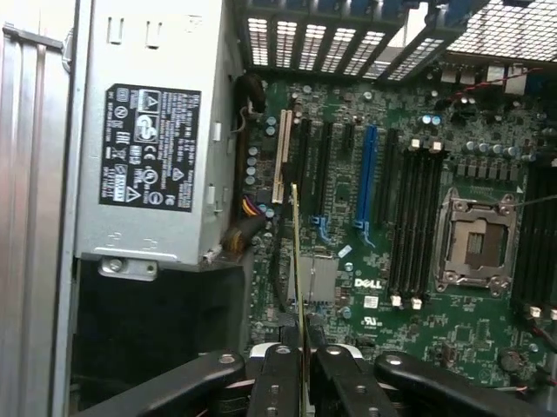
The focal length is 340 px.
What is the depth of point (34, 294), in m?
0.342
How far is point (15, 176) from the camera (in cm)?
33.6
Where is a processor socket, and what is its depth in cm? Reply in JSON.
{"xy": [474, 229], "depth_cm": 32.9}
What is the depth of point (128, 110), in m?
0.179
